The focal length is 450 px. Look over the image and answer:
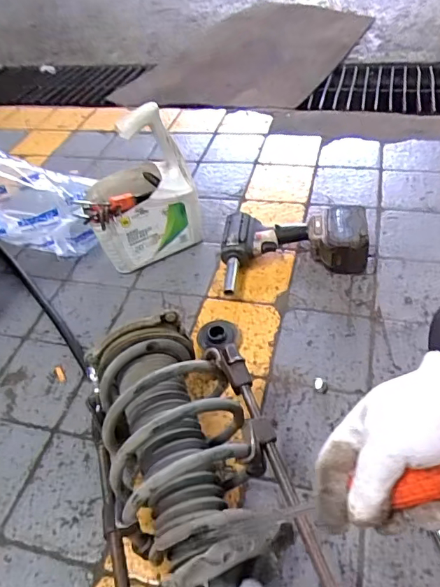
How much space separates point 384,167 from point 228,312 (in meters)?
0.551

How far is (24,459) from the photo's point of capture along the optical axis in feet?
2.272

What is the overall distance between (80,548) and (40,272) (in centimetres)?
59.2

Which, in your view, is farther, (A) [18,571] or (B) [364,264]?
(B) [364,264]

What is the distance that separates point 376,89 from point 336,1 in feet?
3.182

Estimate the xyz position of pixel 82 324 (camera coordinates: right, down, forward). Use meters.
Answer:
(-0.264, 0.060, 0.867)

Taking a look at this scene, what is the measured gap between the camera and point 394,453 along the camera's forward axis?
0.914 feet

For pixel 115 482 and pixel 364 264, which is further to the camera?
pixel 364 264

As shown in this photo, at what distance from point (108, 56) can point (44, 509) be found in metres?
2.503

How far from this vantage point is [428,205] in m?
0.944

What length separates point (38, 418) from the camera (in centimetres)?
74.0

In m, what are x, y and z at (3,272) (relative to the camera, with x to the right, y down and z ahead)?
(-0.492, -0.049, 1.027)

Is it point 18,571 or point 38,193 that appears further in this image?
point 38,193

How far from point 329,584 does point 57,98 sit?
2.257 m

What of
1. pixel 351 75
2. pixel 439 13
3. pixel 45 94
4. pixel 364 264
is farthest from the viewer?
pixel 45 94

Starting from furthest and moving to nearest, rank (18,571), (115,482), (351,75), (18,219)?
(351,75), (18,219), (18,571), (115,482)

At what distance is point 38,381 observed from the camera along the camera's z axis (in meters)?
0.789

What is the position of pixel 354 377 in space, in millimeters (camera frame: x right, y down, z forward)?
(210, 131, 698)

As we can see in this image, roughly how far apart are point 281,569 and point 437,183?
833mm

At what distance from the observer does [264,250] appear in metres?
0.871

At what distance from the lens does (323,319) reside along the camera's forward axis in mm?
779

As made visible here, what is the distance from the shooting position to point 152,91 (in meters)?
1.809

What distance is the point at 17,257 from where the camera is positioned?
1.028 m
